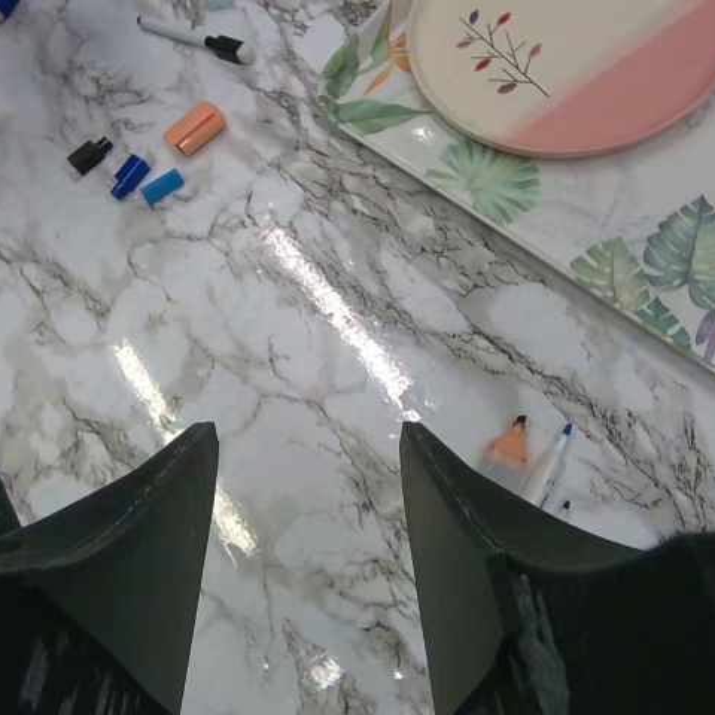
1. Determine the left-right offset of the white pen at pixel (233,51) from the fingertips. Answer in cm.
6.5 cm left
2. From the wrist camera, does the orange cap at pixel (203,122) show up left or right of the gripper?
left
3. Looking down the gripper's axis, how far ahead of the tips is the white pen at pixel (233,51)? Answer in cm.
37.9 cm
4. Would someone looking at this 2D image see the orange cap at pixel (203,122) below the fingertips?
no
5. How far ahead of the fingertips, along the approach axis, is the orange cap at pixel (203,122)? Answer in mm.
317 mm
